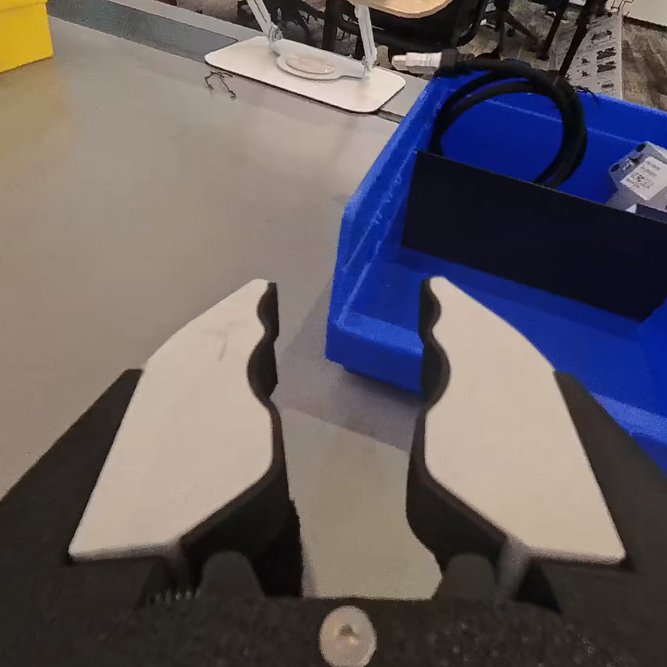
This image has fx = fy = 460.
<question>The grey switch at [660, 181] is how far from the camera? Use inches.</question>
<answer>12.4 inches.</answer>
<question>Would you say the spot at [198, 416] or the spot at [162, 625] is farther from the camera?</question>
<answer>The spot at [198, 416].</answer>
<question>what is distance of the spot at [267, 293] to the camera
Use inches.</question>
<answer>4.6 inches.</answer>
